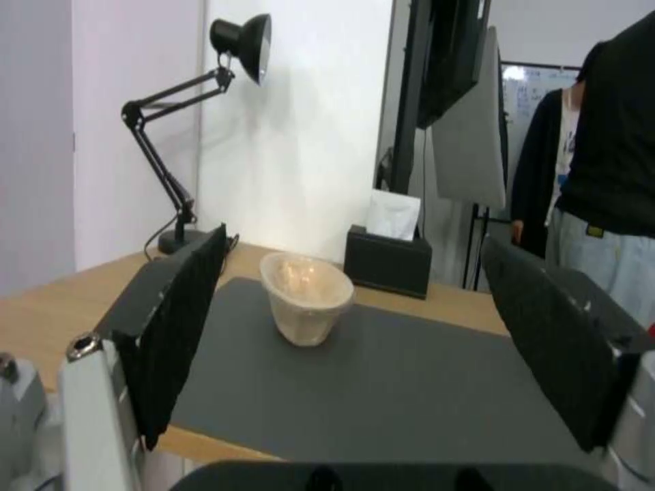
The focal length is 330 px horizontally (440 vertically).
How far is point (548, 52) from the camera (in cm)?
252.7
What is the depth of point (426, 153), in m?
2.837
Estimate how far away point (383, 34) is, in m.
0.856
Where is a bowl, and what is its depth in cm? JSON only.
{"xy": [307, 305], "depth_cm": 43.6}
